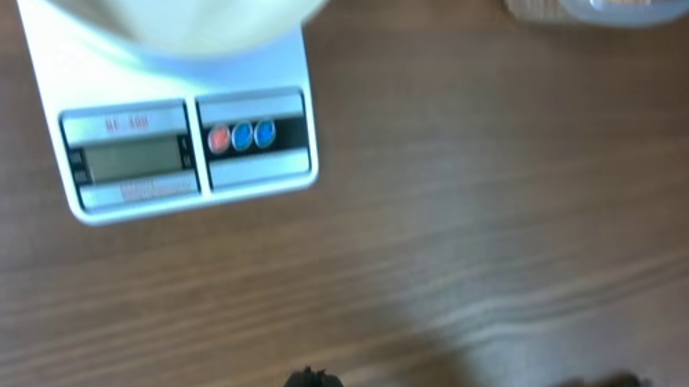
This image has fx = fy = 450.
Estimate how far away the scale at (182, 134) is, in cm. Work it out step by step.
Physical span ~ 15.1 cm
Edges: (44, 109), (306, 63)
Apparent span = sqrt((306 - 44)**2 + (109 - 63)**2) = 266 px
Depth = focal length * physical span / apparent span = 450 * 15.1 / 266 = 25.5 cm
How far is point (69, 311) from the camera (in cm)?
26.8
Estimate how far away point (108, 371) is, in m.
0.28
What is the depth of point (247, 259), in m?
0.30
